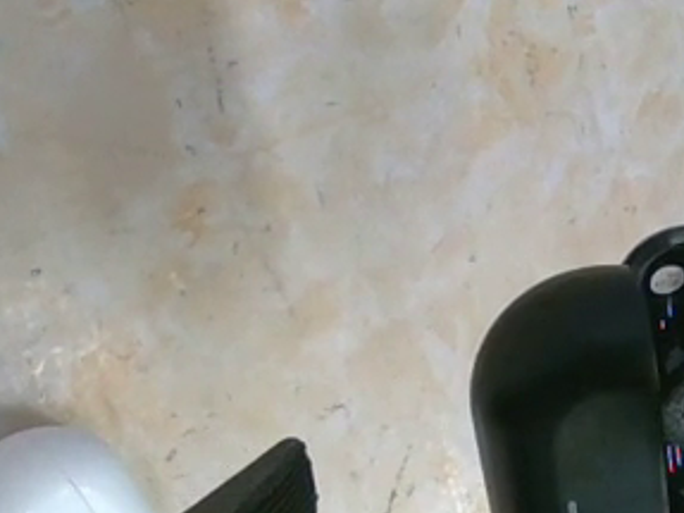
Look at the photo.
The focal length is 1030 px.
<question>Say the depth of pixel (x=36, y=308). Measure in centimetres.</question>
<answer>24.9 centimetres.</answer>
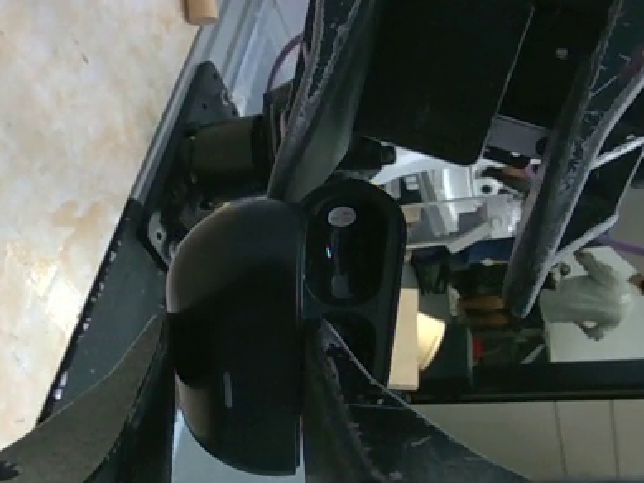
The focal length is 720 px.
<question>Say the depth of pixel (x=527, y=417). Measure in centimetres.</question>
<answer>439.1 centimetres.</answer>
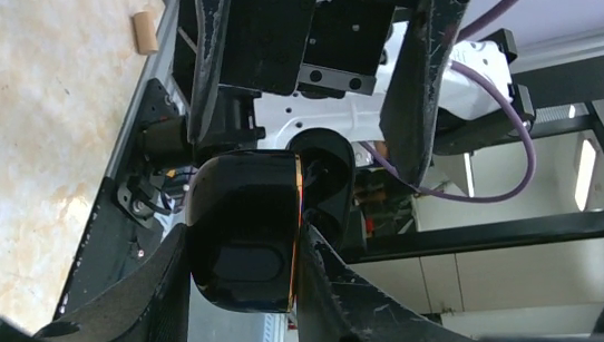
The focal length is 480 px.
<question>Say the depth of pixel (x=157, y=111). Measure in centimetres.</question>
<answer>60.5 centimetres.</answer>
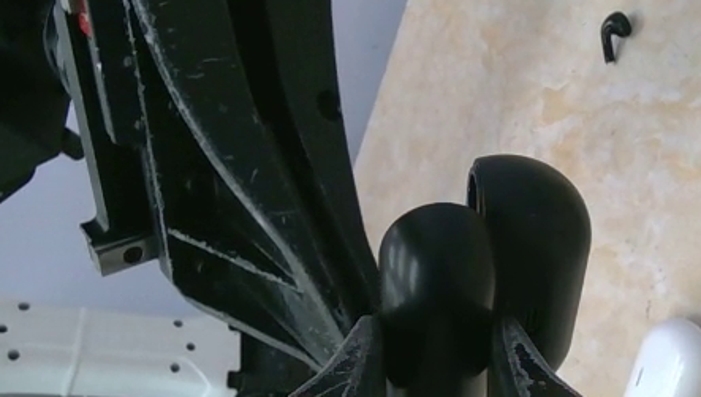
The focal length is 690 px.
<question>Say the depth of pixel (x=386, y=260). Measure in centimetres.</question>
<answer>13.1 centimetres.</answer>
